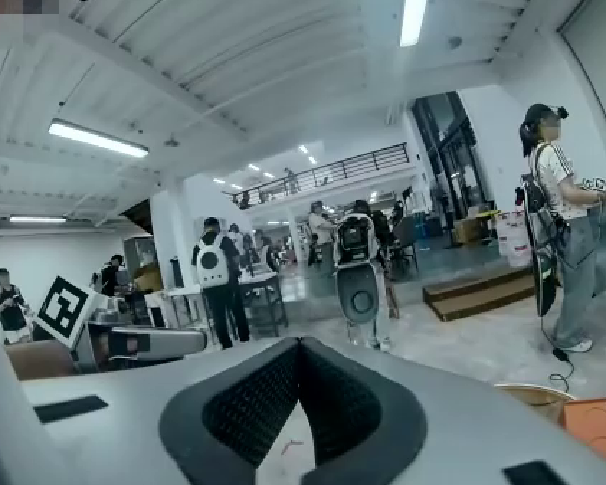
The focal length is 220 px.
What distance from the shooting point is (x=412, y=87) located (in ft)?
7.58

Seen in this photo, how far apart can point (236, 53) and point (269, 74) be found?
46.1 cm

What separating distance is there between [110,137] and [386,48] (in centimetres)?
304.5

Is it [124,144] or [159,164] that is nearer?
[124,144]

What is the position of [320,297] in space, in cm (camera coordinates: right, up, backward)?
(23.6, -75.0, -293.7)

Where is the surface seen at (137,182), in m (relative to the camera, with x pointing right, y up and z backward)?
(-2.884, 1.028, -3.166)

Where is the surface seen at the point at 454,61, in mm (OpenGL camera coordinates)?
(1967, 2315, -1949)

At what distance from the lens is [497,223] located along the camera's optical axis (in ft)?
7.88

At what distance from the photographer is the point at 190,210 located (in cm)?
369.4

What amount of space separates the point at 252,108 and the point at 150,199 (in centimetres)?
283.7

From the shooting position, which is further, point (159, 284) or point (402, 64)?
point (159, 284)

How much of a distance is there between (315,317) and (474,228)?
11.440ft

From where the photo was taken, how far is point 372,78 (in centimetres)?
226.5

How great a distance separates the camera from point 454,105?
385.3 centimetres

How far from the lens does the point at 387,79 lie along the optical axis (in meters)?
2.33

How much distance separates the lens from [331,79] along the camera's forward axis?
2.24m

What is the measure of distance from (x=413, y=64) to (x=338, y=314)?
3386mm

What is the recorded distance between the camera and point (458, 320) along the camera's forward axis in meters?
1.84

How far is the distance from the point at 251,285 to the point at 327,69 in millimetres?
2741

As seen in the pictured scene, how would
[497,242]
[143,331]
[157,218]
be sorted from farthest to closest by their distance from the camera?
[157,218] > [497,242] > [143,331]

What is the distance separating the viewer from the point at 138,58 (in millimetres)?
1195

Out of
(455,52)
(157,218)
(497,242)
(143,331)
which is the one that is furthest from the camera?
(157,218)
